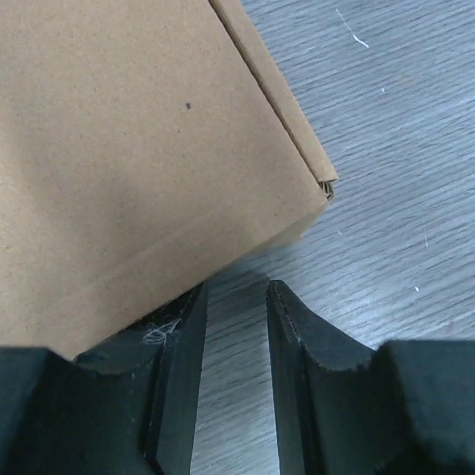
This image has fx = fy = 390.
Horizontally, the box at (90, 148) is offset from the gripper to the left.
